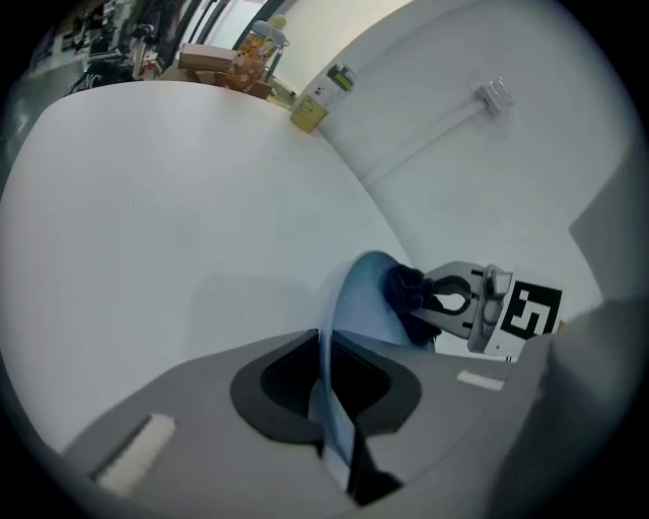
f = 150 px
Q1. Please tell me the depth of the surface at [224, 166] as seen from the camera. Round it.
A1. 0.13m

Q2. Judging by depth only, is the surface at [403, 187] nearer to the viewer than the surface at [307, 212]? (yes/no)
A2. no

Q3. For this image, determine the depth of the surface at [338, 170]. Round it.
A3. 0.33m

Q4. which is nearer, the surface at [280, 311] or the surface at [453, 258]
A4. the surface at [280, 311]

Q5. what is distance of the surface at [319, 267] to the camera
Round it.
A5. 0.17m

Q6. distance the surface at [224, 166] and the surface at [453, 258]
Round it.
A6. 0.64m

